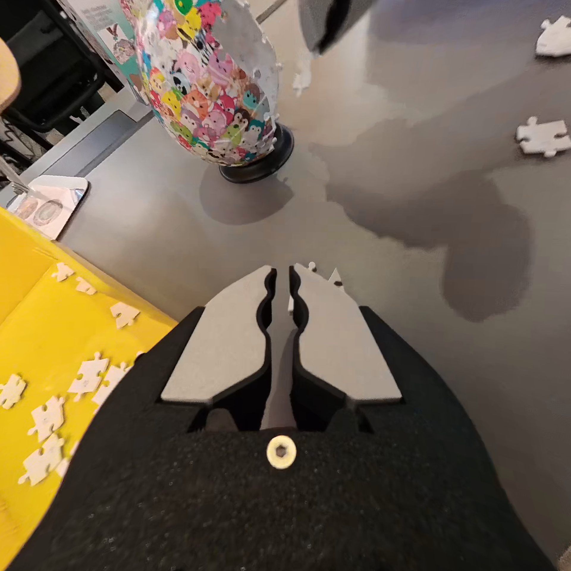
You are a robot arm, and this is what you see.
Please tell me the depth of the surface at x=355, y=279 as seen from the camera. Give it in centimeters.
18.1
The surface at x=240, y=8 is how far from the surface at x=349, y=219? Give it in centimeters.
15.8
Does the gap between the lens and the surface at x=255, y=414 exceed 10 centimeters?
yes
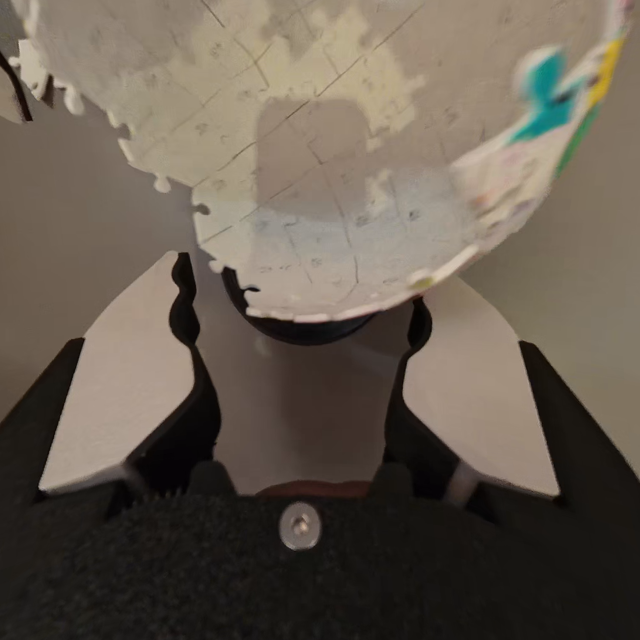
Please tell me the depth of the surface at x=236, y=182 as seen from the camera. Give it in centimeters.
9.6
The surface at x=236, y=182 is how far from the surface at x=18, y=69? Give it in centimeters.
21.6
Does the gap between the lens and the surface at x=156, y=594 exceed 7.3 centimeters?
no
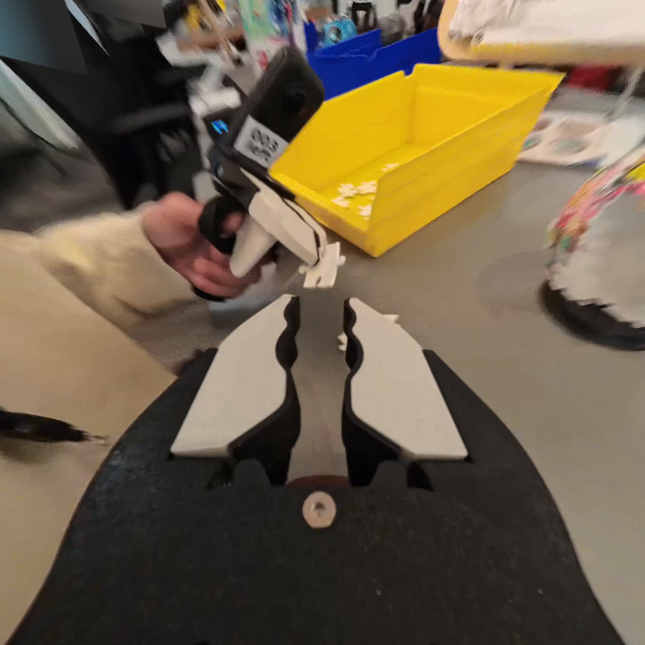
Please tell me the depth of the surface at x=173, y=137 as seen from the camera. Give it in centimeters.
81.3
The surface at x=429, y=452 is how far from the surface at x=173, y=137? Give it in centimeters.
106.3
Does the gap between the lens and the surface at x=429, y=452 exceed 10 centimeters?
no
